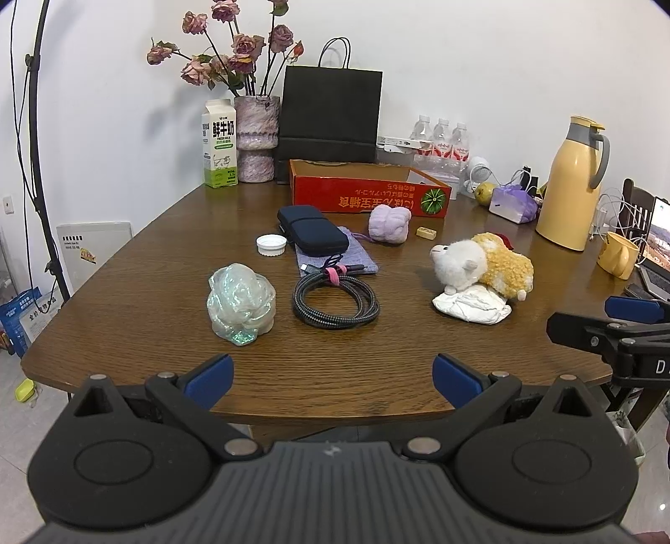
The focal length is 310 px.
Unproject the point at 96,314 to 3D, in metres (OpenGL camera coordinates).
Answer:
(-0.261, -0.041, -0.270)

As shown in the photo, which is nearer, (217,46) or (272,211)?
(272,211)

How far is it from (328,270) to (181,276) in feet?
0.600

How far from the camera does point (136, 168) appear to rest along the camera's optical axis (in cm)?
84.4

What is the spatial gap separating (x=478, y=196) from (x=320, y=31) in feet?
2.158

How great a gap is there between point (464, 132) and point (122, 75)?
111.4cm

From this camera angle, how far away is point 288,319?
0.987 ft

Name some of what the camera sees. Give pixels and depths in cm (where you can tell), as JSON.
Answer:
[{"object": "lilac cloth roll", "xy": [390, 224], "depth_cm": 45.1}, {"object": "white-and-yellow plush", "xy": [482, 264], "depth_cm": 33.9}, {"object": "coiled black cable", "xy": [335, 301]}, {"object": "yellow thermos", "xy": [574, 184], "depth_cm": 51.2}, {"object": "white cloth", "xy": [471, 304], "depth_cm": 31.7}, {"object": "milk carton", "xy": [220, 144], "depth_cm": 69.6}]

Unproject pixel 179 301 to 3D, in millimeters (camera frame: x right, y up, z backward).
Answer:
(-168, -26, -310)

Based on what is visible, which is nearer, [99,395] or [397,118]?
[99,395]

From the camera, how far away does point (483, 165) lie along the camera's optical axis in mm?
824

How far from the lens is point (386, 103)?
2.630 feet

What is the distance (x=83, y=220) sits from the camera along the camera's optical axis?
2.968ft

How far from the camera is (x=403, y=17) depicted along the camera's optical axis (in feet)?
2.165

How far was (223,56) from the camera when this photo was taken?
2.060 feet

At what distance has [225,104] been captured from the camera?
67.5 centimetres

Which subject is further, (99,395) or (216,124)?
(216,124)

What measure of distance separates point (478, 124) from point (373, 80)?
0.389 m
